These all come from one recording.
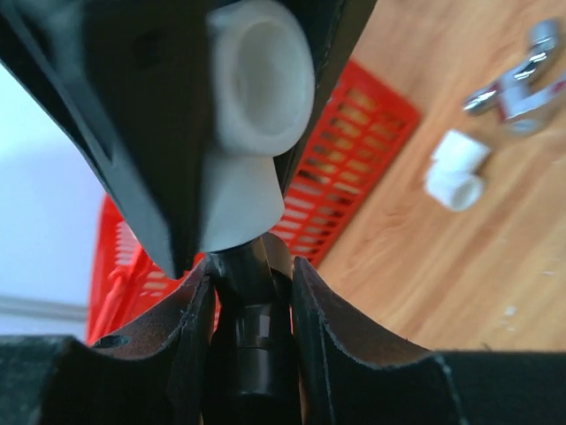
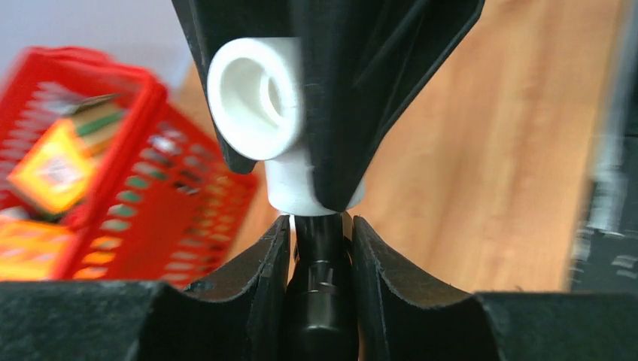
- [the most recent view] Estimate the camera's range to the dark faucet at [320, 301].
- 10.4 cm.
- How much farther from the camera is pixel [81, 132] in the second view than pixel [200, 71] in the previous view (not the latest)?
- 26.9 cm.
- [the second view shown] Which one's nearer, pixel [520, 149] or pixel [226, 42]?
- Pixel [226, 42].
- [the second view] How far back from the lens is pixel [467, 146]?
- 39.8 cm.
